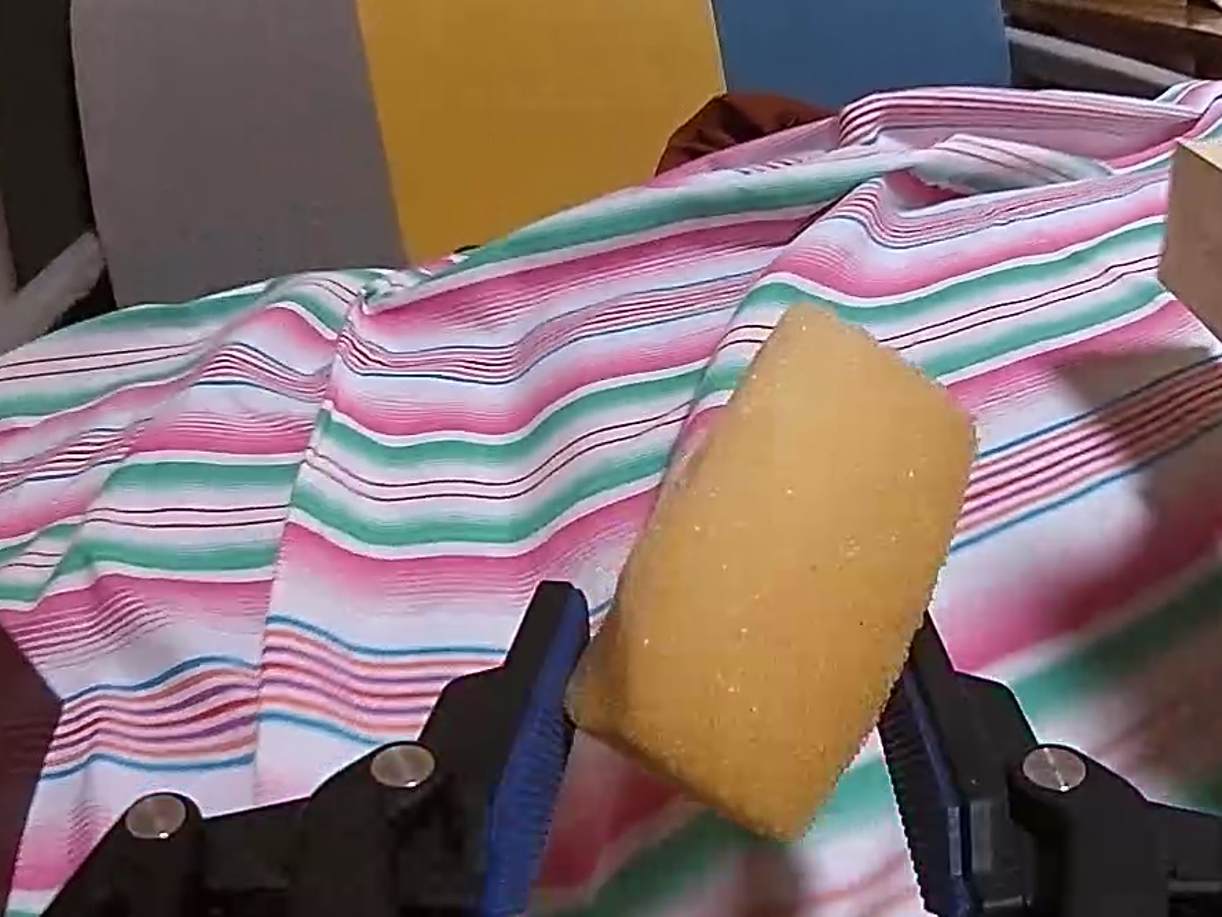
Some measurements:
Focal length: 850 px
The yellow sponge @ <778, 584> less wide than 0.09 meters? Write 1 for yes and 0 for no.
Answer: 1
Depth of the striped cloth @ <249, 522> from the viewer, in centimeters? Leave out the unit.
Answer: 24.4
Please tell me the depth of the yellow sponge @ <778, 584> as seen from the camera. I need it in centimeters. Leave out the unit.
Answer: 10.4
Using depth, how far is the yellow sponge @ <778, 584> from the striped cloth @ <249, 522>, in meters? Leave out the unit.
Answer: 0.216
